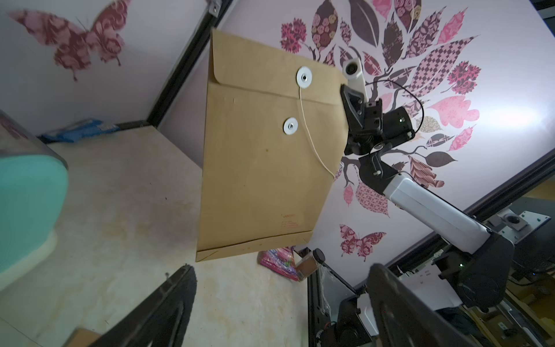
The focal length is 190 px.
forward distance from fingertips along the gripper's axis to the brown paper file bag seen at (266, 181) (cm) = 18.7
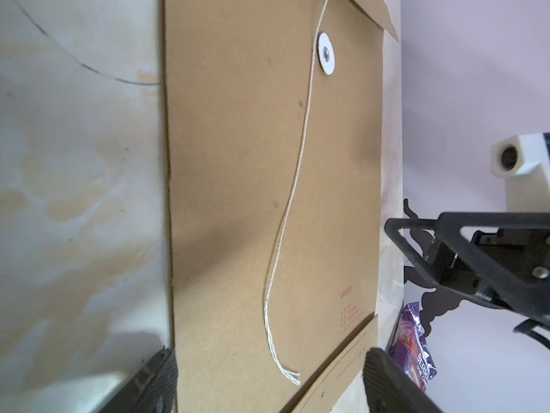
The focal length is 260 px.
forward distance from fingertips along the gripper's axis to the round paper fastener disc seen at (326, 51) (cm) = 13.4
